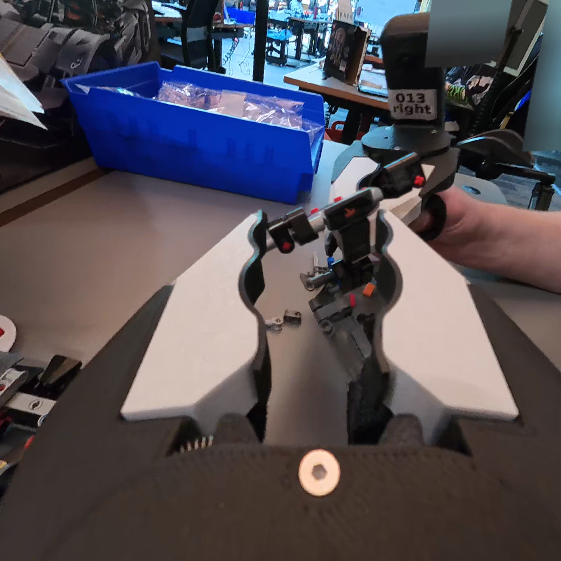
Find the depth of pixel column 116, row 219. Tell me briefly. Relative to the camera, pixel column 116, row 219 sits at a depth of 36.4 centimetres.
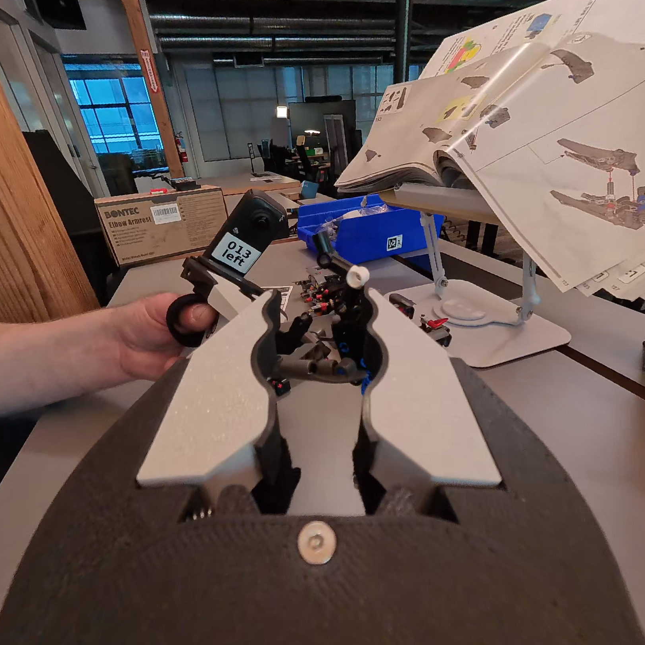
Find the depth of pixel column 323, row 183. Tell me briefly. Relative to the camera, pixel column 323, row 183 sits at a depth of 447.4 centimetres.
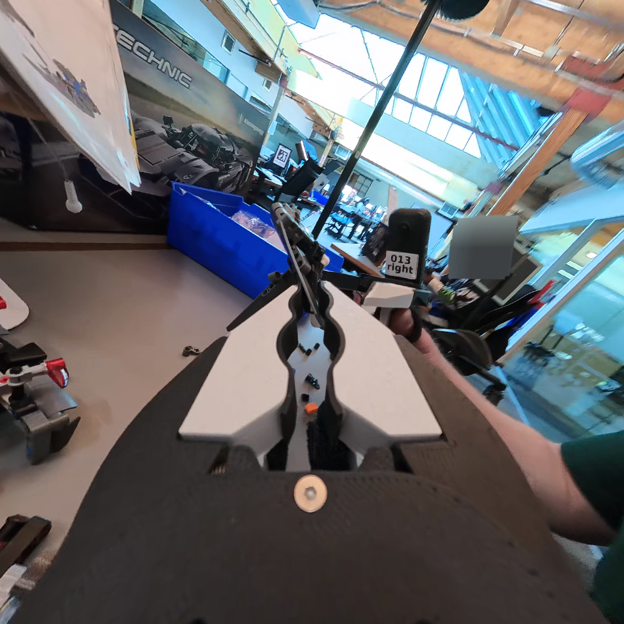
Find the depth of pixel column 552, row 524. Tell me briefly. Relative to the camera, pixel column 552, row 524 sits at a depth of 32.6 centimetres.
